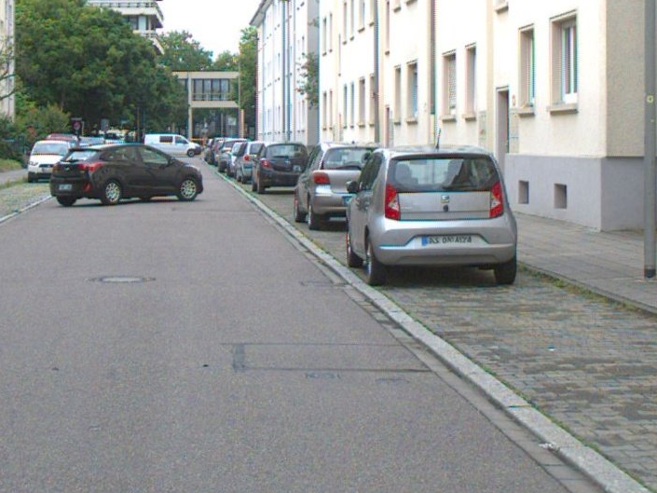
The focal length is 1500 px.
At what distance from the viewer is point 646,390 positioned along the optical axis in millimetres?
9521

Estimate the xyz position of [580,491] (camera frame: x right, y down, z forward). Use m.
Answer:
(1.12, 1.04, 6.92)

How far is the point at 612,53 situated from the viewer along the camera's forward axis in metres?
22.8

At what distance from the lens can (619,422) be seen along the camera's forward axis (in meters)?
8.51

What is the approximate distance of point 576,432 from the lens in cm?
821

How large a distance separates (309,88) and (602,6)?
49296mm

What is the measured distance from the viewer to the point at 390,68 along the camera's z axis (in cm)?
4385

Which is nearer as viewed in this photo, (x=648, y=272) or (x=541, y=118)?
(x=648, y=272)

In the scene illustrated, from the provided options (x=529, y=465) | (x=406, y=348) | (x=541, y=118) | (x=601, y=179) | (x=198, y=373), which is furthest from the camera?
(x=541, y=118)

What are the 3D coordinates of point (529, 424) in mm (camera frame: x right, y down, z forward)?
(1109, 937, 8545)

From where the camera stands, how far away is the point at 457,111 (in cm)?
3473

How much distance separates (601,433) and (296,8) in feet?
236

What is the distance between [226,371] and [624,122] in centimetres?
1378

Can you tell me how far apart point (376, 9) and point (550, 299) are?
32857 millimetres

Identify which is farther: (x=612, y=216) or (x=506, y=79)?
(x=506, y=79)

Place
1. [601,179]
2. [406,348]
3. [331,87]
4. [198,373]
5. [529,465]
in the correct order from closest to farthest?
1. [529,465]
2. [198,373]
3. [406,348]
4. [601,179]
5. [331,87]

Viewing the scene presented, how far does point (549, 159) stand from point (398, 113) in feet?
56.7

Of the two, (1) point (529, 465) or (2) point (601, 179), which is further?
(2) point (601, 179)

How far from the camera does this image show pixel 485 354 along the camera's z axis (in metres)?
11.2

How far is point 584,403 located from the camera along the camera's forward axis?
29.8 feet

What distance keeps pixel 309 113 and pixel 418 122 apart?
35.8m

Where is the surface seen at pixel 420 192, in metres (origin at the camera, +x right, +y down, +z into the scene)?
(0.99, -0.56, 16.28)

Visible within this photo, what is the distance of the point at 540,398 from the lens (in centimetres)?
930
